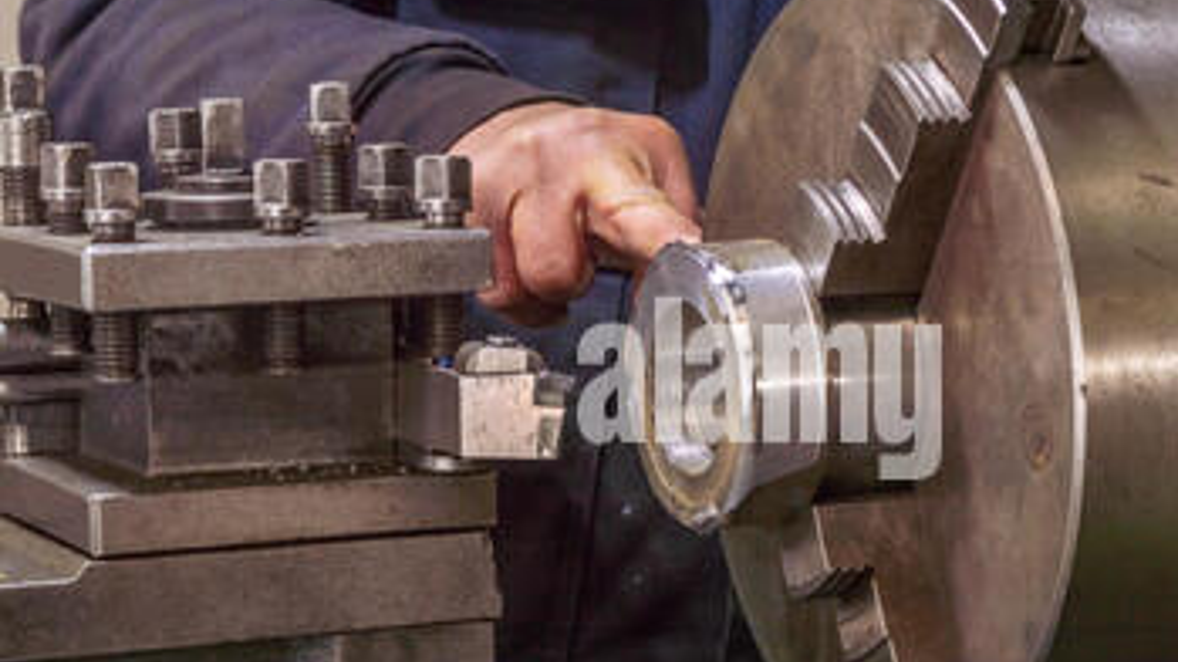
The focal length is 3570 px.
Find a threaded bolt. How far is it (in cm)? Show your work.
Pixel: (332, 146)
Opposite edges: (329, 82), (335, 211)
Apparent span = sqrt((335 - 329)**2 + (211 - 82)**2) = 129 px
Physical span ~ 4.7 cm
Distance from the camera = focal length * physical span / apparent span = 3570 * 4.7 / 129 = 130.1 cm
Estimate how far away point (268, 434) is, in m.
1.248
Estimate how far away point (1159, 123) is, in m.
1.128
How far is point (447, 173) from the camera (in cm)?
124.8
